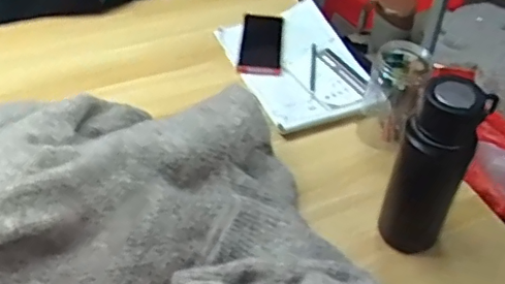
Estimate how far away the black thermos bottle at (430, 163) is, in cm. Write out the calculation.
Opposite edges: (469, 79), (393, 248)
Physical size ≈ 22.5 cm
Size in the image = √((469 - 393)² + (248 - 79)²) = 185 px
Focal length ≈ 590 px
Distance from the camera = focal length × physical size / size in the image = 590 × 22.5 / 185 = 71.8 cm
